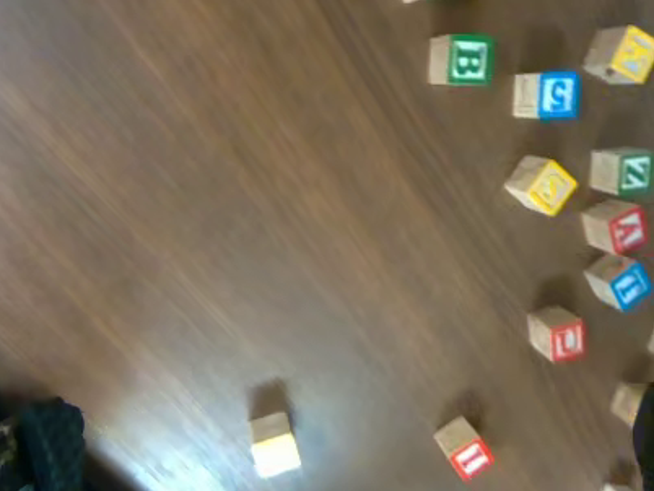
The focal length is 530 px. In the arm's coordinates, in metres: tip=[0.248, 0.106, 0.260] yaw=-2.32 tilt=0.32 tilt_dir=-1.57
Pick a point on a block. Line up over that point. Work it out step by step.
Block: pixel (625, 49)
Going straight down, the gripper lands at: (246, 193)
Error right in the image ~ 0.259 m
Error up in the image ~ 0.097 m
Image right, in the arm's axes = (cos(yaw), sin(yaw)) = (cos(-2.32), sin(-2.32)) = (-0.681, -0.732)
Image up, in the arm's axes = (-sin(yaw), cos(yaw)) = (0.732, -0.681)
Move = error right * image right + error up * image up = 0.259 * (-0.681, -0.732) + 0.097 * (0.732, -0.681) = (-0.105, -0.256) m
New position = tip + move = (0.248, 0.106) + (-0.105, -0.256) = (0.143, -0.150) m
Distance to move = sqrt((-0.105)**2 + (-0.256)**2) = 0.277 m
Lined up before the move (within 0.02 m)? 0.277 >= 0.02, so no
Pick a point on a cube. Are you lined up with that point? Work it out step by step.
Cube: pixel (545, 90)
Going straight down, the gripper lands at: (246, 193)
Error right in the image ~ 0.198 m
Error up in the image ~ 0.069 m
Image right, in the arm's axes = (cos(yaw), sin(yaw)) = (cos(-2.32), sin(-2.32)) = (-0.681, -0.732)
Image up, in the arm's axes = (-sin(yaw), cos(yaw)) = (0.732, -0.681)
Move = error right * image right + error up * image up = 0.198 * (-0.681, -0.732) + 0.069 * (0.732, -0.681) = (-0.084, -0.192) m
New position = tip + move = (0.248, 0.106) + (-0.084, -0.192) = (0.164, -0.086) m
Distance to move = sqrt((-0.084)**2 + (-0.192)**2) = 0.210 m
Lined up (within 0.02 m)? 0.210 >= 0.02, so no
